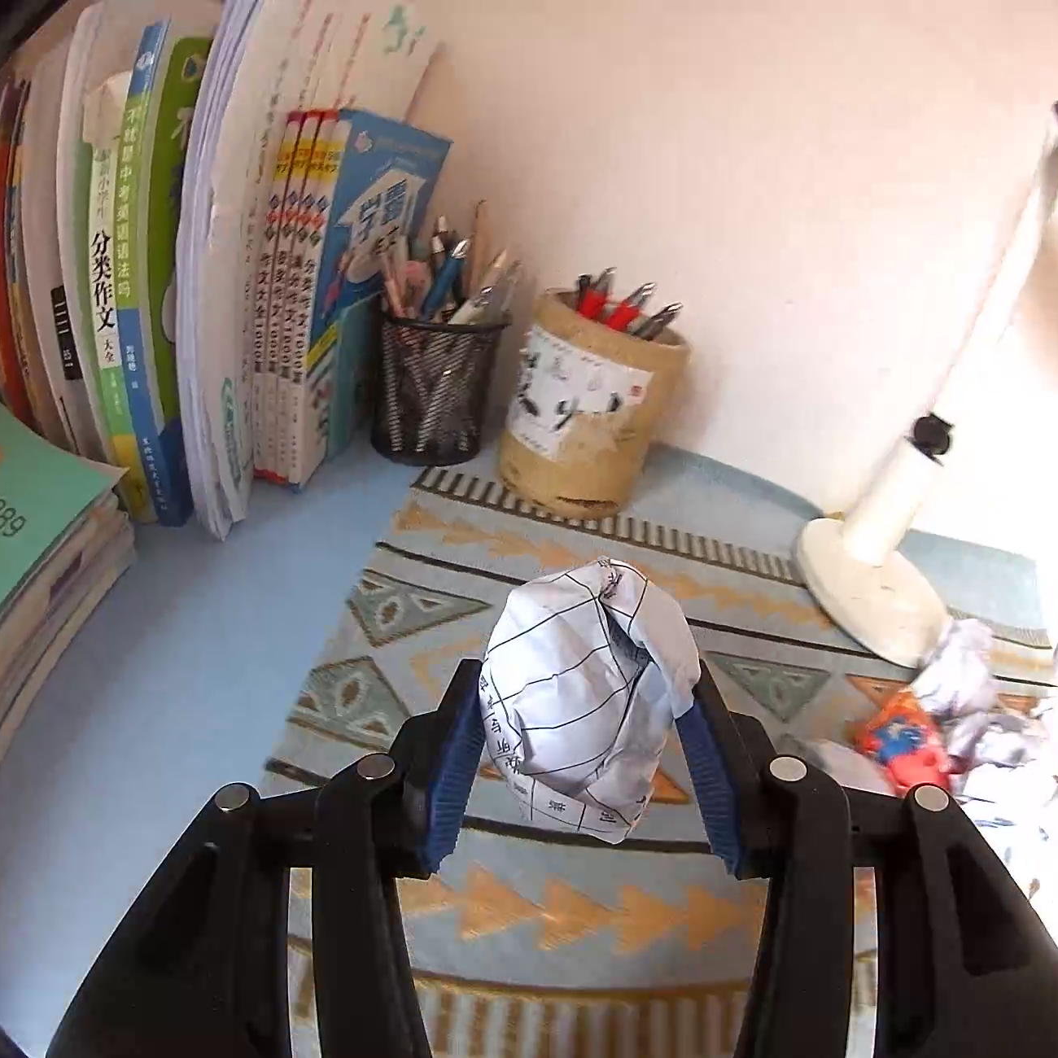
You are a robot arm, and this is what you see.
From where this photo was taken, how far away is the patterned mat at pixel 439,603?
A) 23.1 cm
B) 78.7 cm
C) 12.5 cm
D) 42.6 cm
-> A
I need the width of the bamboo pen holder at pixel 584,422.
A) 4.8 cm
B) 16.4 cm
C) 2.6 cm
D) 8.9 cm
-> D
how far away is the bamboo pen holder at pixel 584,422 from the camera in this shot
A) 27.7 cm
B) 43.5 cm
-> A
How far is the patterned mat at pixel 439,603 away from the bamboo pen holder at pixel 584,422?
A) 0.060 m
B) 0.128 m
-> B
